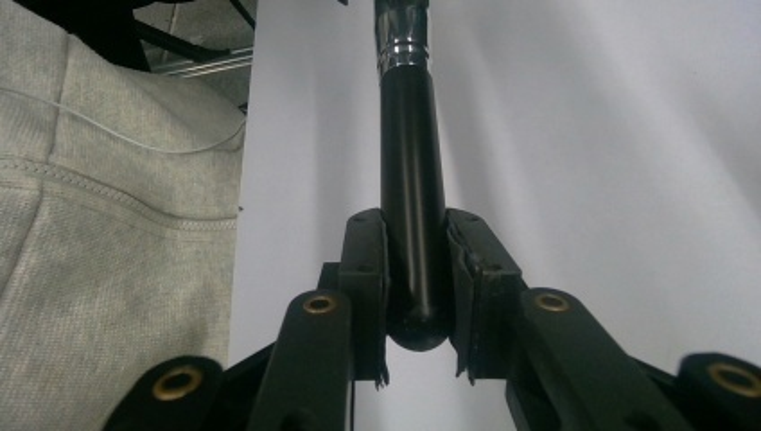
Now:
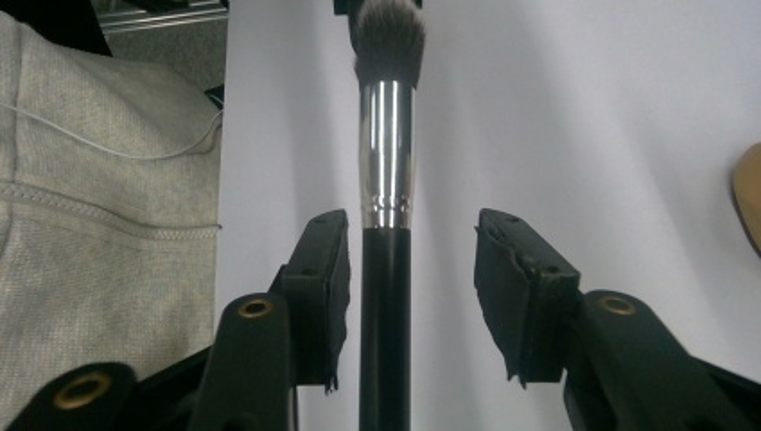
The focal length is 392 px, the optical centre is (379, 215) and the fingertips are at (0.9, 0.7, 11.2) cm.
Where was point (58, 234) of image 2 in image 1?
[85, 213]
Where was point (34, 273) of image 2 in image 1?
[60, 248]
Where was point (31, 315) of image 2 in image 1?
[53, 287]
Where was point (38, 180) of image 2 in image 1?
[70, 163]
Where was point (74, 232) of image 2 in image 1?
[100, 213]
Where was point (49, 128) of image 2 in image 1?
[87, 124]
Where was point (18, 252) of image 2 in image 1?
[46, 226]
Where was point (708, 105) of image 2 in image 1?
out of view
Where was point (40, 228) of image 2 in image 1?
[68, 206]
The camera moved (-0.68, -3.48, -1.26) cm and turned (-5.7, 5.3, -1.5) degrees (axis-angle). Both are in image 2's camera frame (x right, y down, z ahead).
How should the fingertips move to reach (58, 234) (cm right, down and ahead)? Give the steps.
Match in image 1: (85, 213)
Lens distortion: small
With the camera's turn undone = (85, 213) rotated by (5.7, -5.3, 1.5) degrees = (22, 163)
Shift in y = 163 − 234 = -71 px
Pixels from centre = 163 − 215 = -52 px
Depth = (focal length × move down − pixels from centre × move ahead) / shift = (392 × (-3.48) − (-52) × (-1.26)) / (-71) = (-1364.16 − 65.52) / (-71) = -1429.68 / (-71) = 20.1 cm
Right of the camera ≈ -16.7 cm
Down from the camera ≈ 1.0 cm
Offset = (right, down, depth) − fingertips = (-16.7, 1.0, 20.1) − (0.9, 0.7, 11.2) = (-17.6, 0.3, 8.9) cm
Is that point where the fingertips would close? no
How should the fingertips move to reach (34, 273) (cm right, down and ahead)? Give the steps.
Match in image 1: (60, 248)
Lens distortion: small
With the camera's turn undone = (60, 248) rotated by (5.7, -5.3, 1.5) degrees = (-5, 201)
Shift in y = 201 − 273 = -72 px
Pixels from centre = 201 − 215 = -14 px
Depth = (focal length × move down − pixels from centre × move ahead) / shift = (392 × (-3.48) − (-14) × (-1.26)) / (-72) = (-1364.16 − 17.64) / (-72) = -1381.8 / (-72) = 19.2 cm
Right of the camera ≈ -17.1 cm
Down from the camera ≈ 2.9 cm
Offset = (right, down, depth) − fingertips = (-17.1, 2.9, 19.2) − (0.9, 0.7, 11.2) = (-18.0, 2.2, 8.0) cm
Is that point where the fingertips would close? no
